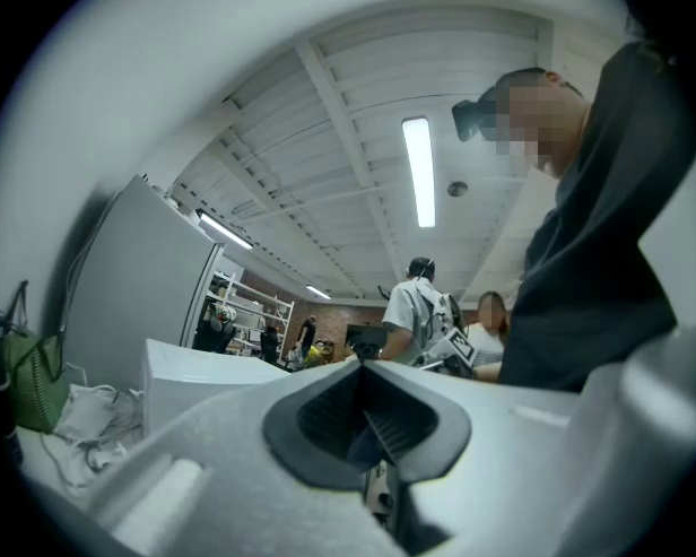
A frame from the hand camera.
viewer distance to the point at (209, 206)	2.416 metres
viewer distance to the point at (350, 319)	4.602 metres
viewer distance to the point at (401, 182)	1.683 metres
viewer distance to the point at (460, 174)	1.411 metres
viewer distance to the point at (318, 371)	0.092 metres
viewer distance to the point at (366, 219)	2.419 metres
